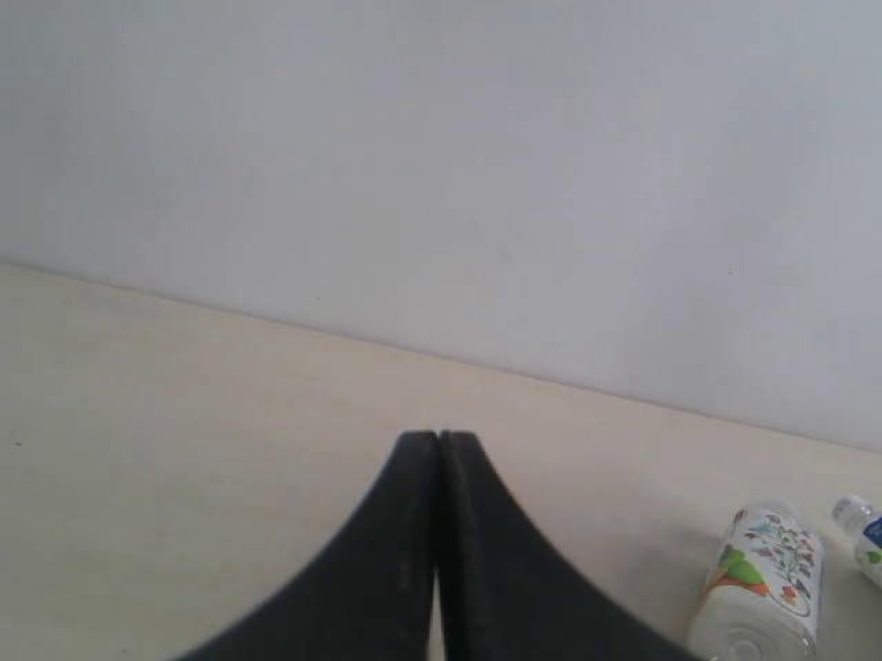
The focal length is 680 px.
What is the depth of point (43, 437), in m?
0.442
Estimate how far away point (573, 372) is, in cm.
72.0
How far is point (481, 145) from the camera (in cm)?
61.2
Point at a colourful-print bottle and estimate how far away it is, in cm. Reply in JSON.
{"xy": [761, 598], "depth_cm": 38.7}
